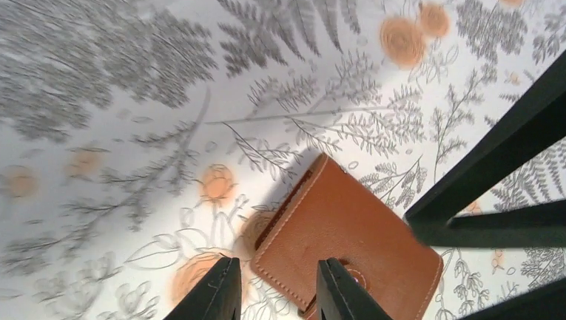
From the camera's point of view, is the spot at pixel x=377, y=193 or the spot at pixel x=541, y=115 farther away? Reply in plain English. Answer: The more distant is the spot at pixel x=377, y=193.
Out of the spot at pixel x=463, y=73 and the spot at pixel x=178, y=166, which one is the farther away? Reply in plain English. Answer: Probably the spot at pixel x=463, y=73.
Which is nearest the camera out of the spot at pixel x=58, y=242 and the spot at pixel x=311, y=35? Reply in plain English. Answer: Should be the spot at pixel x=58, y=242.
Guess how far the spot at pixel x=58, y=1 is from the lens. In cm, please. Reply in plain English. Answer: About 16.3 cm.
